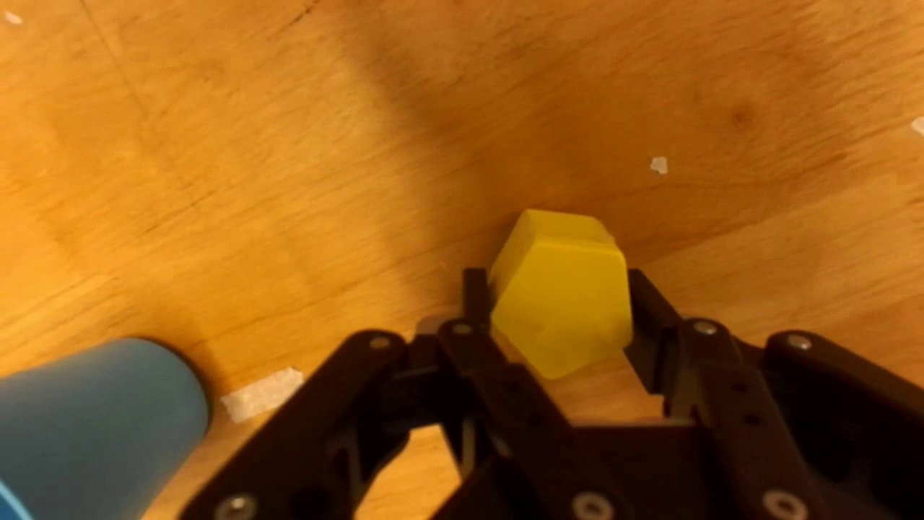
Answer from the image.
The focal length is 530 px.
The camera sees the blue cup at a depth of 6.5 in.
